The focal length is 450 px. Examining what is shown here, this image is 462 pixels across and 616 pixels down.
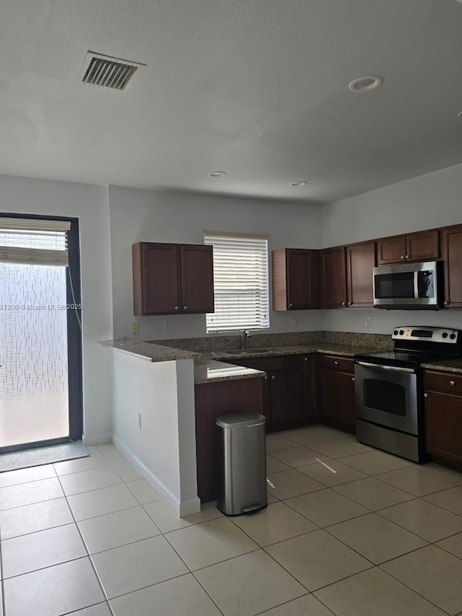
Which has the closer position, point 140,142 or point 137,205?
point 140,142

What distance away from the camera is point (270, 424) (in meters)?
4.88

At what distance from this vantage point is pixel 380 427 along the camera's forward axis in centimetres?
419

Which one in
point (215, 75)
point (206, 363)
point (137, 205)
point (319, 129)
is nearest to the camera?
point (215, 75)

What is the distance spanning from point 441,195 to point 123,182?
3115mm

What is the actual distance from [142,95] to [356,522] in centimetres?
291

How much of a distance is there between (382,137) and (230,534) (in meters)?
2.99

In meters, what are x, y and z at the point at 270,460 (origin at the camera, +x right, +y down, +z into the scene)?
(0.35, 1.36, 4.03)

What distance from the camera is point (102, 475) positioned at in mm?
3712

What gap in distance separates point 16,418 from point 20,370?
458mm

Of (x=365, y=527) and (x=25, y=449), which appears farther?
(x=25, y=449)

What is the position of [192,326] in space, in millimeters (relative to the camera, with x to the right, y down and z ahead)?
(-426, 206, 5010)

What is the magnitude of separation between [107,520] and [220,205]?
3.50 m

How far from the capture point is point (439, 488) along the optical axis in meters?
3.32

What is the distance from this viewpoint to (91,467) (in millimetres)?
3885

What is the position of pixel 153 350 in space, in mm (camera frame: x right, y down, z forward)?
(-577, 315, 3345)

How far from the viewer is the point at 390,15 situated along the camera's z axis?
1.97 metres

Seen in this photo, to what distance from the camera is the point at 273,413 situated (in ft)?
16.0

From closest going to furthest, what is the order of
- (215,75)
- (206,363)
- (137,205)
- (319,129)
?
1. (215,75)
2. (319,129)
3. (206,363)
4. (137,205)

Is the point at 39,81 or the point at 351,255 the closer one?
the point at 39,81

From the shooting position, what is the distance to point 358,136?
3.39m

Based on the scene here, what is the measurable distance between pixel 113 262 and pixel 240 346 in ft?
5.73

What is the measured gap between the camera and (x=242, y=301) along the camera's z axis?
17.8 feet
